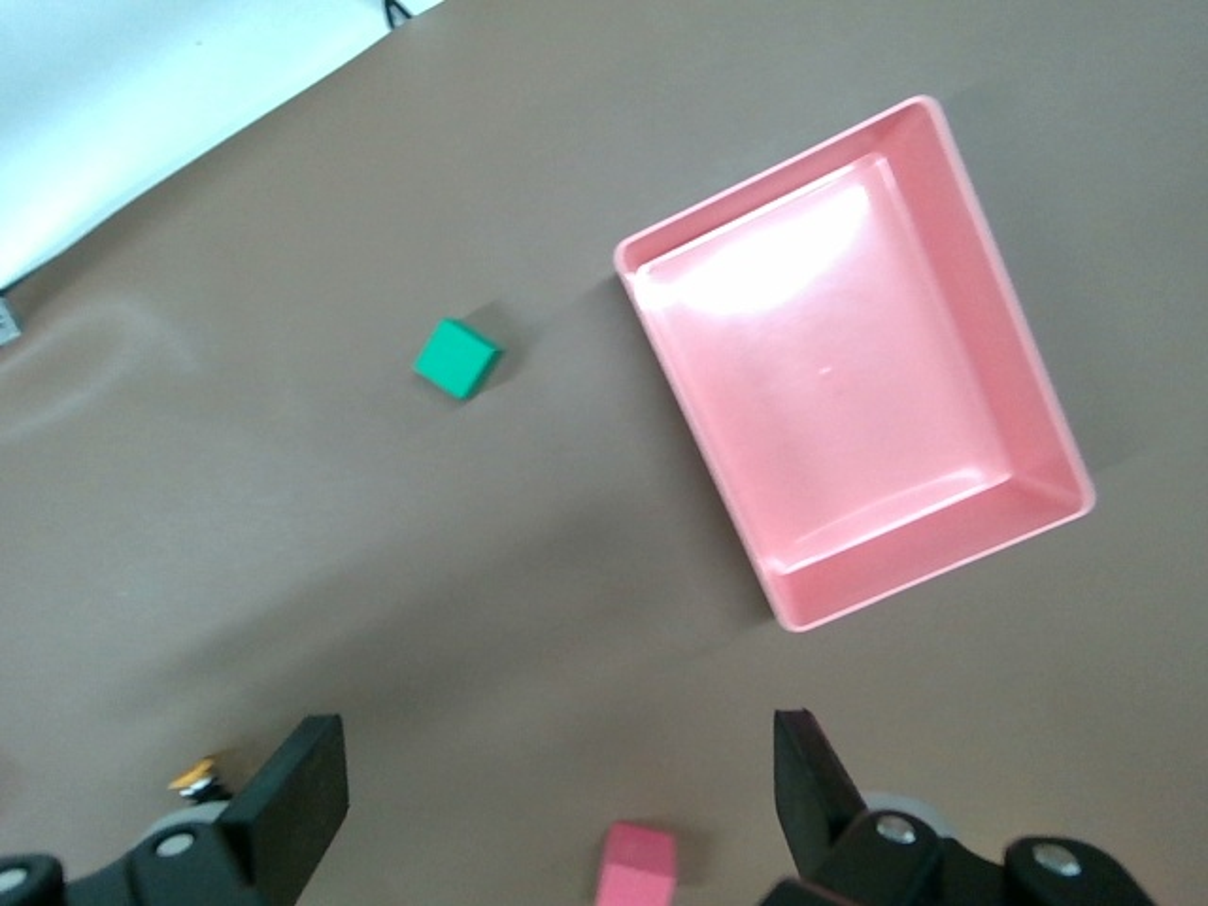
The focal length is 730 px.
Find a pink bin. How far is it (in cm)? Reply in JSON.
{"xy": [827, 310], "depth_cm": 60.6}
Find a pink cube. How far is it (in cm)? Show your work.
Pixel: (638, 854)
Edges: (603, 864), (674, 864)
Span in the image = 674 - 603 = 71 px
True span ≈ 6.5 cm
Distance = focal length * true span / span in the image = 730 * 6.5 / 71 = 66.8 cm
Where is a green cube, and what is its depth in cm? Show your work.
Pixel: (459, 357)
Edges: (429, 341), (485, 376)
Span in the image = sqrt((485 - 429)^2 + (376 - 341)^2) = 66 px
True span ≈ 5.3 cm
Distance = focal length * true span / span in the image = 730 * 5.3 / 66 = 58.6 cm
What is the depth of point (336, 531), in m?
0.670
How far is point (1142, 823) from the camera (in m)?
0.656
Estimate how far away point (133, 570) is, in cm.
69.3
